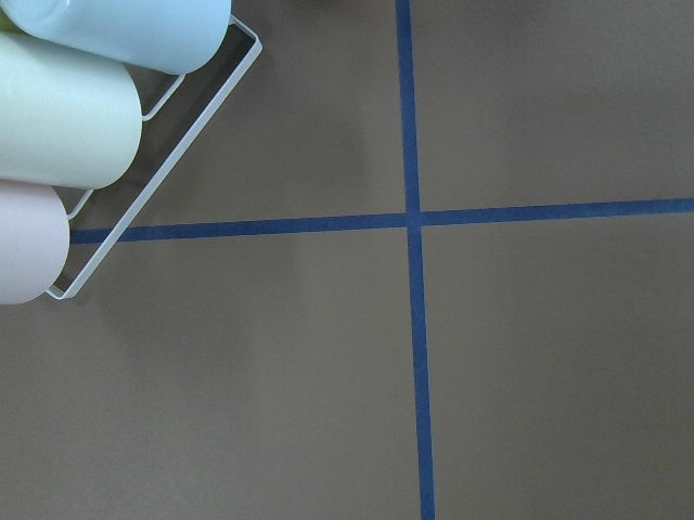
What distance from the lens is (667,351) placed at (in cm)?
35.3

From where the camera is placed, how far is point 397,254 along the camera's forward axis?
0.36 meters

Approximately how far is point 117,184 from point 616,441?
0.40 meters

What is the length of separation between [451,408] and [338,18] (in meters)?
0.29

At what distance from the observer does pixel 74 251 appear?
14.26 inches

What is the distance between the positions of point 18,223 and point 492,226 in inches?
11.17

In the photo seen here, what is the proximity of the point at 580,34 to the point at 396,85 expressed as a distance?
0.13 meters

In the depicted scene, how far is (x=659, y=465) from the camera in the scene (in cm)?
35.6

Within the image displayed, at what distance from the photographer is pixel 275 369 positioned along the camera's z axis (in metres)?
0.36

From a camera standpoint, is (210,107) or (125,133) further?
(210,107)

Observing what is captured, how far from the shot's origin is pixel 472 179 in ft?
1.16

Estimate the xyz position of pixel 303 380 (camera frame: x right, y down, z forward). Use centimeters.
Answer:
(-3.2, 8.5, 36.1)

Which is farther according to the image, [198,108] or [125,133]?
[198,108]

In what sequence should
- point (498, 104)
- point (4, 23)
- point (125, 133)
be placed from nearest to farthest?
point (4, 23)
point (125, 133)
point (498, 104)

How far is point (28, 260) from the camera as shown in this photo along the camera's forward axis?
0.818 ft

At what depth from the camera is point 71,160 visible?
243 millimetres

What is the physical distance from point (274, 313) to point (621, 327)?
24.5 centimetres

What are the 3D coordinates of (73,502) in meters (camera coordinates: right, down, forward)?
(-0.202, 0.177, 0.369)

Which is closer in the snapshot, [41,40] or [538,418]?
[41,40]

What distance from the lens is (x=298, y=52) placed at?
0.35 meters

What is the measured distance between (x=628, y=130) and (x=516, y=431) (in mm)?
225

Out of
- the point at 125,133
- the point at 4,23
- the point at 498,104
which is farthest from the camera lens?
the point at 498,104

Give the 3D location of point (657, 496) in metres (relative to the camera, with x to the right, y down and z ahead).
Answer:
(0.222, 0.168, 0.357)
